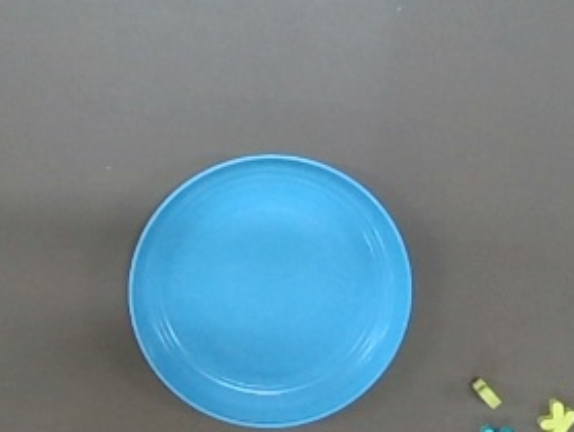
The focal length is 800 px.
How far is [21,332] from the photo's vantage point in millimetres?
570

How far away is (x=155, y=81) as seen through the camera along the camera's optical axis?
550 millimetres

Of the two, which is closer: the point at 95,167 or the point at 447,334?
the point at 95,167

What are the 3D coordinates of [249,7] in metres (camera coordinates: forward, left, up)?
(0.548, 0.026, 0.144)

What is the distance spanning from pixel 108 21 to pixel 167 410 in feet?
0.938

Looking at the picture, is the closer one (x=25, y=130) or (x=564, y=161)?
(x=25, y=130)

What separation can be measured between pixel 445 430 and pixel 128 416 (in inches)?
9.45

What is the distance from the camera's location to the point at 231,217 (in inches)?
22.26

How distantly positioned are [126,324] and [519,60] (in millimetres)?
337

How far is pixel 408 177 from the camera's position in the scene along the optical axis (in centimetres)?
58.0

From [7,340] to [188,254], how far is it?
149 millimetres

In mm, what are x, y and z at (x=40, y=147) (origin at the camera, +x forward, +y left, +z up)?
(549, 174, 49)

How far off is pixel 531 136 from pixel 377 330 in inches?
6.95

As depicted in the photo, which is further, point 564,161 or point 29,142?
point 564,161

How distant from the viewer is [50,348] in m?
0.575

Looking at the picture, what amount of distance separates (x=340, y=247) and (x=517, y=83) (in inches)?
6.69

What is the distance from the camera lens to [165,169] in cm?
56.1

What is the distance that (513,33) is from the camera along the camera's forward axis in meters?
0.570

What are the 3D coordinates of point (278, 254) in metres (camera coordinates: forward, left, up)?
(0.574, 0.007, -0.027)

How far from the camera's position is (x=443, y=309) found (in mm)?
599

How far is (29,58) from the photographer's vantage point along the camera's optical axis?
21.18 inches
